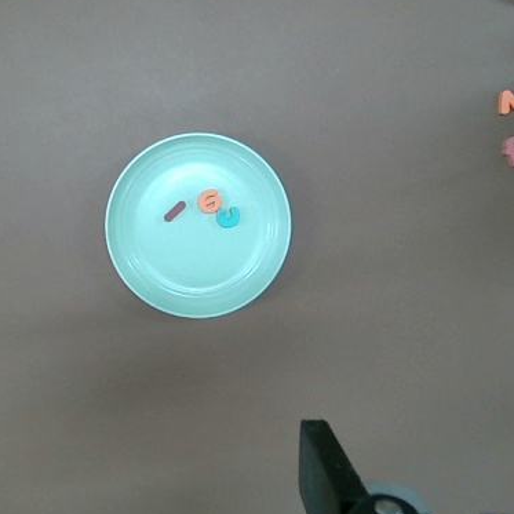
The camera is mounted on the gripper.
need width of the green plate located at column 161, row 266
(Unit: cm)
19.8 cm
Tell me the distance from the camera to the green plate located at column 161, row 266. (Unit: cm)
58.7 cm
